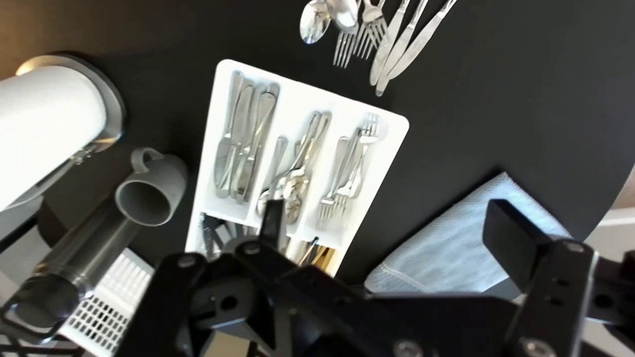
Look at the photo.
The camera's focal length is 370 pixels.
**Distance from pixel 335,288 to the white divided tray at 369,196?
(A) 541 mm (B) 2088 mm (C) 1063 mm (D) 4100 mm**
A

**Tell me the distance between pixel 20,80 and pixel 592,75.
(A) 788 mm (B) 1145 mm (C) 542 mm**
A

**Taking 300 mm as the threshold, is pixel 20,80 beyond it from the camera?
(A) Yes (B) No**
A

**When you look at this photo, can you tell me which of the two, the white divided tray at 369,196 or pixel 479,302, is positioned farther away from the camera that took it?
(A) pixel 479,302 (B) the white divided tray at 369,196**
B

